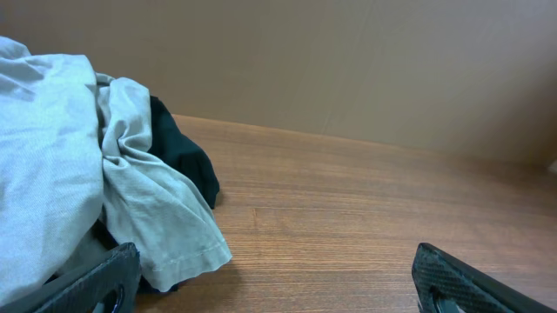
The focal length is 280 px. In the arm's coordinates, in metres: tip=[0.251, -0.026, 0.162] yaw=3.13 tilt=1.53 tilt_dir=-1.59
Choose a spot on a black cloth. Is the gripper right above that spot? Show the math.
Black cloth: pixel (175, 149)
Going straight down, the gripper lands: below the image
Offset right in the image ≈ -0.101 m
Offset up in the image ≈ 0.224 m
Image right, in the arm's axes = (cos(yaw), sin(yaw)) = (cos(3.13), sin(3.13)) = (-1.000, 0.012)
Image up, in the arm's axes = (-sin(yaw), cos(yaw)) = (-0.012, -1.000)
Move = offset right · image right + offset up · image up = -0.101 · (-1.000, 0.012) + 0.224 · (-0.012, -1.000) = (0.098, -0.225) m
Target = tip + move = (0.251, -0.026) + (0.098, -0.225) = (0.349, -0.251) m
Length of the move = √(0.098² + (-0.225)²) = 0.245 m
Lined up (within 0.02 m)? 0.245 ≥ 0.02, so no
